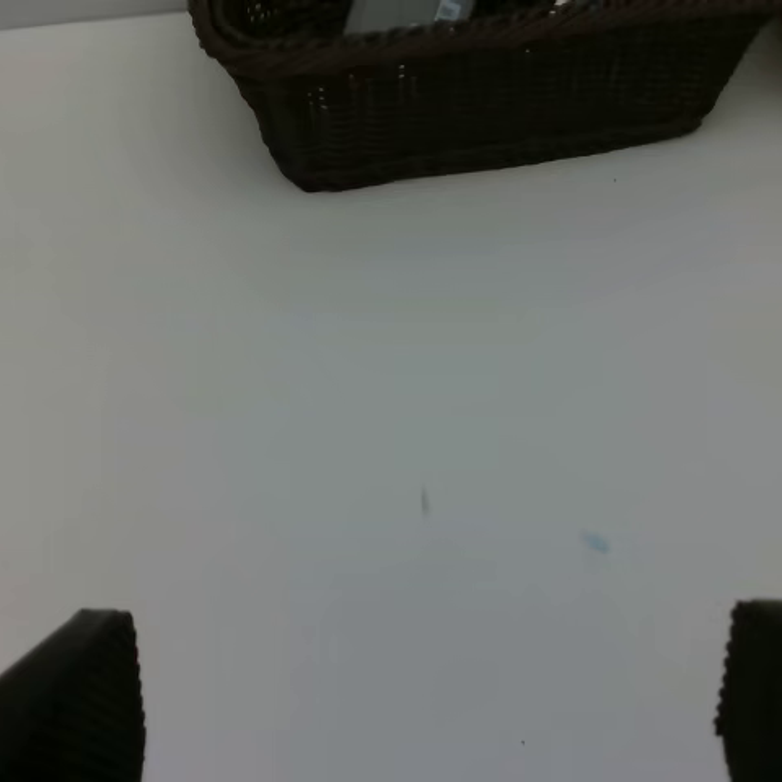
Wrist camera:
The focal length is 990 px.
- gripper line-up move for the dark basket @ (533, 80): right 2.6 inches, up 1.0 inches
- the dark basket @ (533, 80) along-axis offset from the jaw tips: 16.9 inches
